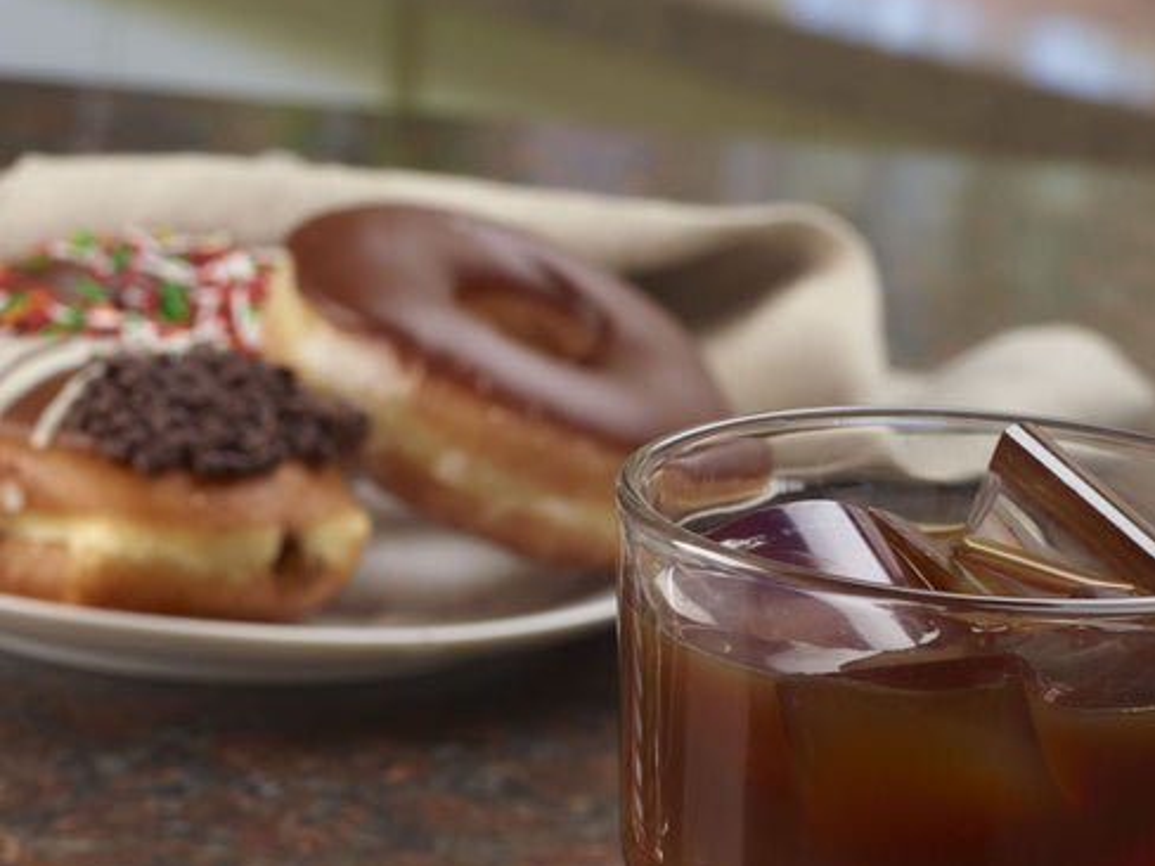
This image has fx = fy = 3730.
point-to-point distance the ice cube @ (x=1073, y=521)–the chocolate sprinkle topped donut @ (x=209, y=415)	29.4 cm
the surface at (x=1082, y=748) to the donut @ (x=484, y=370) dist	33.7 cm
the ice cube @ (x=1073, y=521) depth (from camera)	45.0 cm
the surface at (x=351, y=287) camera distance	75.5 cm
the chocolate sprinkle topped donut @ (x=209, y=415) observed depth	70.2 cm
viewer distance to the donut @ (x=484, y=370)	74.0 cm
range to the surface at (x=680, y=774)	44.7 cm
depth of the surface at (x=1082, y=748)	42.7 cm
